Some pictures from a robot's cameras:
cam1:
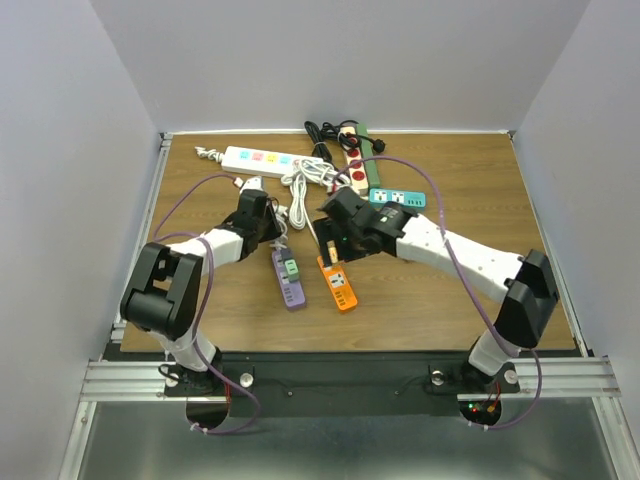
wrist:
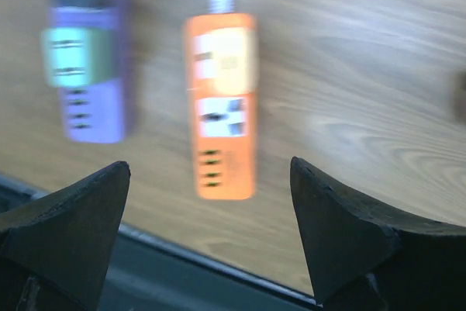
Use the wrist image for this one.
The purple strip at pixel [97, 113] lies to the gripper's left.
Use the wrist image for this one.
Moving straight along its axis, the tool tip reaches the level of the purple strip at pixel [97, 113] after 9.9 centimeters.
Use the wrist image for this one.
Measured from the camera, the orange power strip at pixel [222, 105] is 25.3 centimeters away.
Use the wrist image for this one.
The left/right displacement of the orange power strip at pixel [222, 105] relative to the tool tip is 0.8 centimeters to the right.
